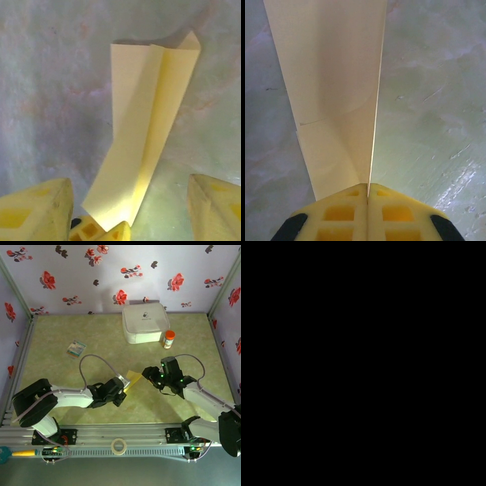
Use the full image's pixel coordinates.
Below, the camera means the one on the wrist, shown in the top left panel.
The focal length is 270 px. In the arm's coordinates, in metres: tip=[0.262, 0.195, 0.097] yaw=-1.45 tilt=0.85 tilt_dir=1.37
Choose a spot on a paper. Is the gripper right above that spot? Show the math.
Paper: pixel (147, 105)
Where the gripper would land: (240, 127)
Error right in the picture ≈ -0.066 m
Error up in the picture ≈ 0.002 m
Picture right, in the arm's axes = (cos(yaw), sin(yaw)) = (cos(-1.45), sin(-1.45)) = (0.121, -0.993)
Picture up, in the arm's axes = (-sin(yaw), cos(yaw)) = (0.993, 0.121)
Move = error right · picture right + error up · picture up = -0.066 · (0.121, -0.993) + 0.002 · (0.993, 0.121) = (-0.006, 0.066) m
New position = tip + move = (0.262, 0.195) + (-0.006, 0.066) = (0.256, 0.261) m
Distance to move = √((-0.006)² + 0.066²) = 0.066 m
Lined up (within 0.02 m)? 0.066 ≥ 0.02, so no
